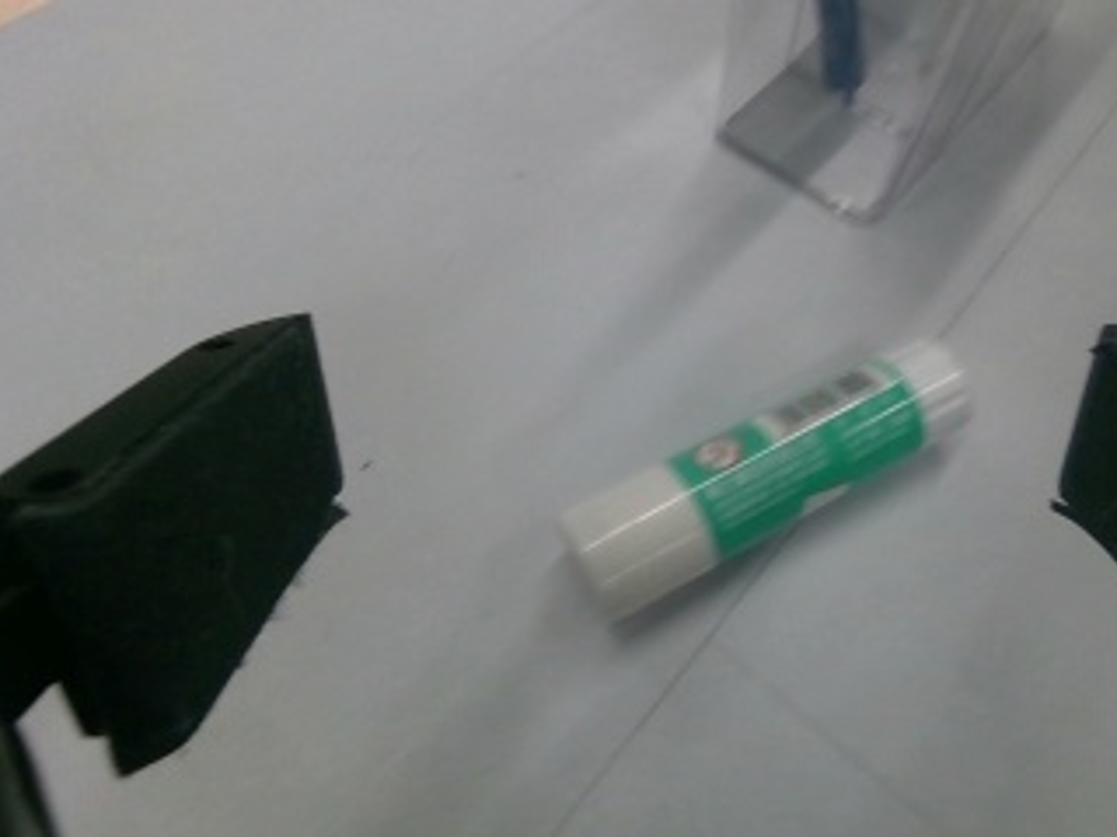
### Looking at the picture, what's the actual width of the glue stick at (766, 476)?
approx. 2.3 cm

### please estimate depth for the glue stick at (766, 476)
approx. 15.9 cm

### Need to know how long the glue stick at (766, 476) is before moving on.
approx. 9.5 cm

